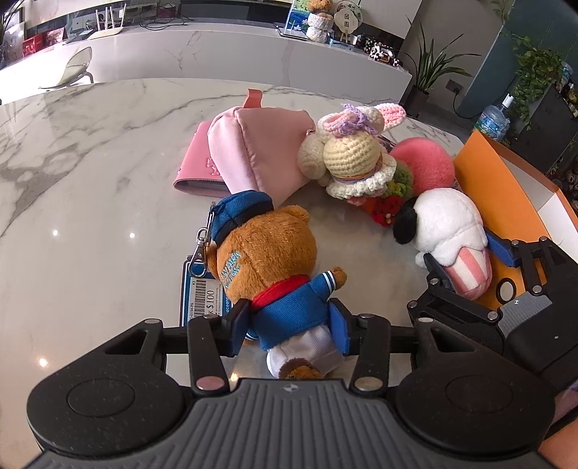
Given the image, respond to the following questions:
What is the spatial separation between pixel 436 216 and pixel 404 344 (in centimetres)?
16.4

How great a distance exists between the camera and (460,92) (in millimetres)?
1632

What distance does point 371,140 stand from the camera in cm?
19.8

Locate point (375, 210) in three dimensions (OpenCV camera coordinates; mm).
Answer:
(83, -30, 253)

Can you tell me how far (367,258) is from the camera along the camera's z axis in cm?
23.8

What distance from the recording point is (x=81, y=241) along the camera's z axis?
0.18 meters

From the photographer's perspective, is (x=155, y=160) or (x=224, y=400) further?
(x=155, y=160)

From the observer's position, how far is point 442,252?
20.8 cm

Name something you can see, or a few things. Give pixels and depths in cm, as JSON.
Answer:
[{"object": "orange box", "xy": [506, 188], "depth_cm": 20.5}, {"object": "marble table", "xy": [90, 180], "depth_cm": 21.3}, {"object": "pink pouch", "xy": [260, 152], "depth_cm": 19.0}, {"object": "price tag", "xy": [202, 296], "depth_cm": 15.8}, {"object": "flat pink wallet", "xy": [197, 166], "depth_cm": 22.9}, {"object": "crochet bunny doll", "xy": [352, 159], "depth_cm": 19.7}]

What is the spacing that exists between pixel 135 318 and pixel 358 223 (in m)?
0.21

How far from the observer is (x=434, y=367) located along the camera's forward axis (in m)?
0.06

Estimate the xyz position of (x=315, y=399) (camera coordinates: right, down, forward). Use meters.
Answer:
(0.006, 0.038, 0.057)

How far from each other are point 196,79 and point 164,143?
20.1 centimetres

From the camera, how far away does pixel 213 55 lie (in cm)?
108.7

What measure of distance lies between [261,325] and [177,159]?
20.6cm

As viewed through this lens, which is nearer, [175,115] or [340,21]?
[175,115]

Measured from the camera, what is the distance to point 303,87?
1323 millimetres

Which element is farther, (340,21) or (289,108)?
(340,21)
